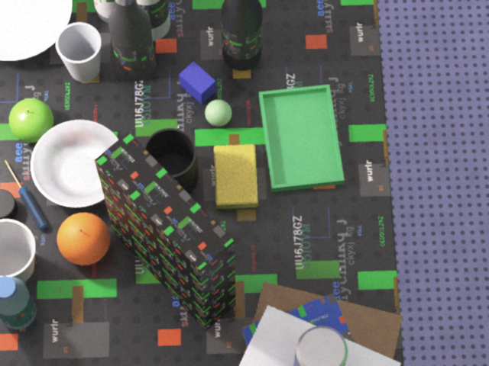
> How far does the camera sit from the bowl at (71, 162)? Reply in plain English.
It's 2.06 metres away.
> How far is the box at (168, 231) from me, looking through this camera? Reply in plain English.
Roughly 1.72 metres from the viewpoint.
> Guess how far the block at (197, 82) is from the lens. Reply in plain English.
The block at (197, 82) sits about 2.07 metres away.
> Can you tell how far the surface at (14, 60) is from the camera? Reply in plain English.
Close to 2.08 metres.
